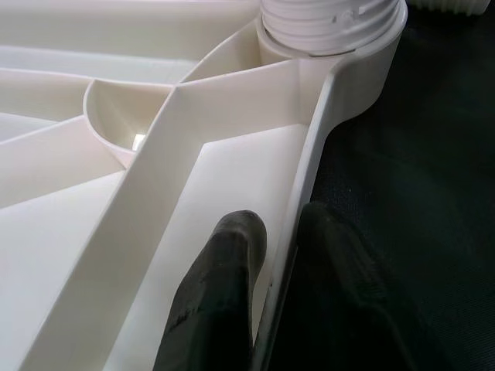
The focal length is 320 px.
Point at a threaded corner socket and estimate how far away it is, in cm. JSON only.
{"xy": [333, 22], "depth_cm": 10.9}
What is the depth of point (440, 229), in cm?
11.3
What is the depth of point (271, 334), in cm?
7.8
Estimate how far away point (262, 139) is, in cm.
15.7
